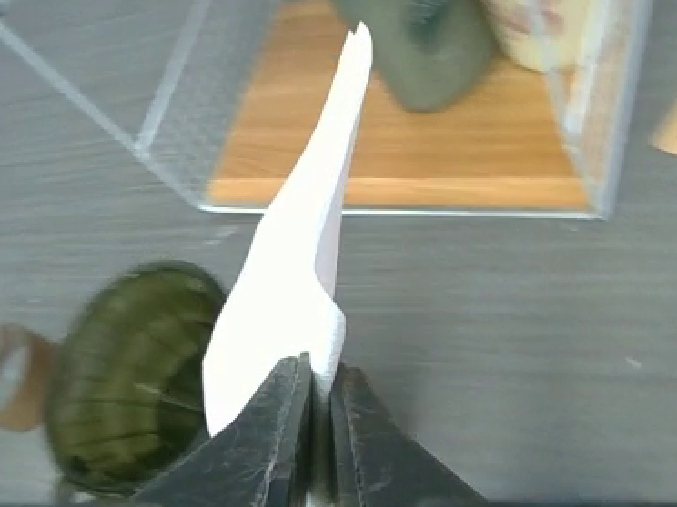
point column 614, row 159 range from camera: 0.461m.
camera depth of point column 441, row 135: 0.519m.
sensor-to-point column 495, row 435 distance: 0.425m.
